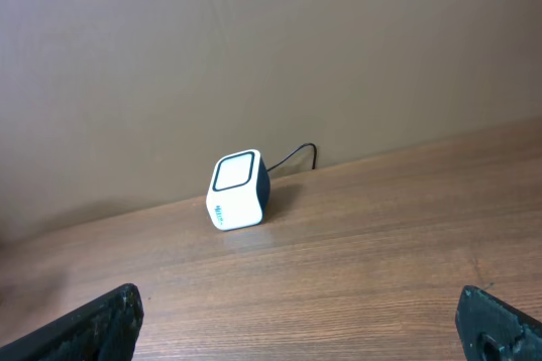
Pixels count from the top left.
the barcode scanner at x=238, y=190 offset from the jaw tips along pointing direction (inches): 15.3
the barcode scanner at x=238, y=190 left or right of hand: left
